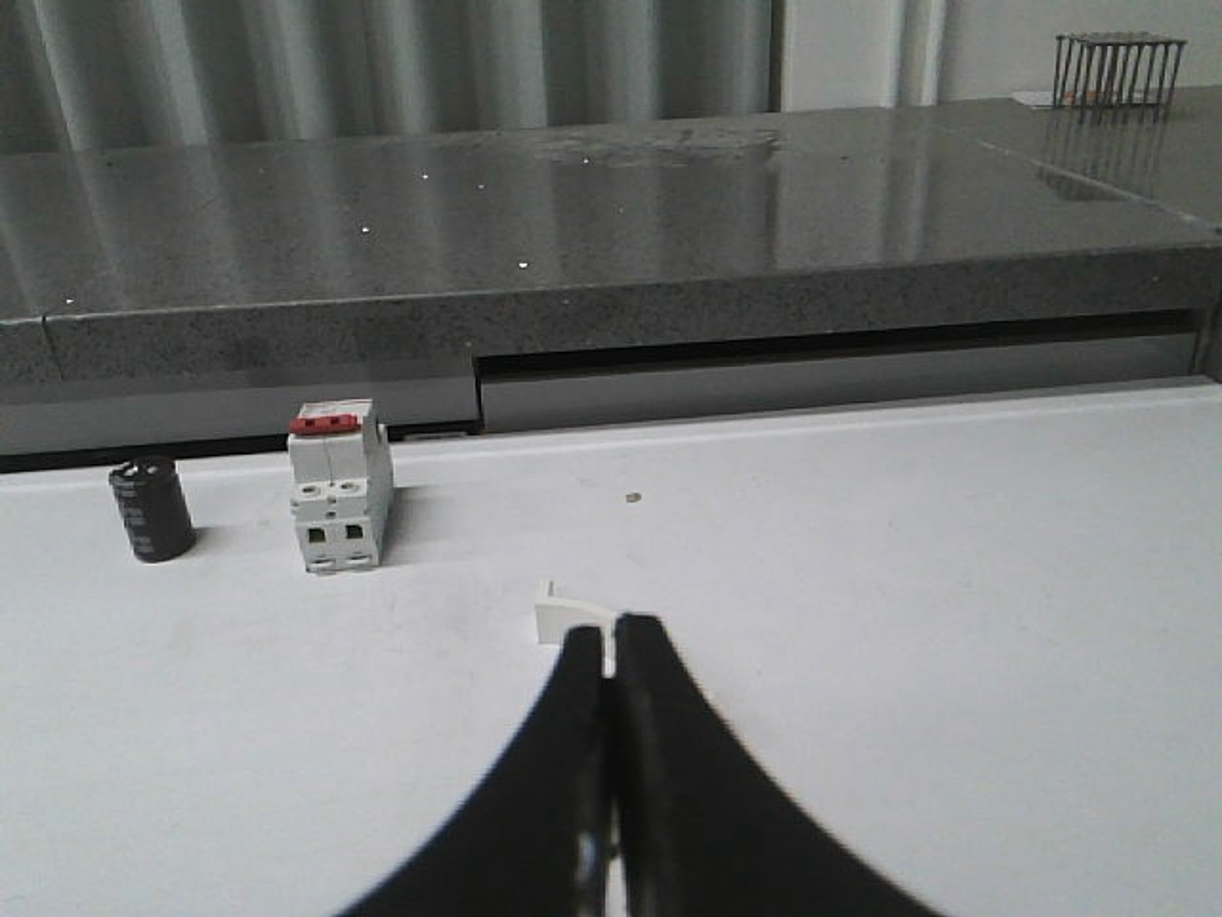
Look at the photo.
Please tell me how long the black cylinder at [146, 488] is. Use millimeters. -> 53 millimeters
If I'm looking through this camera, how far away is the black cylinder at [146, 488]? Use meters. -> 0.462 meters
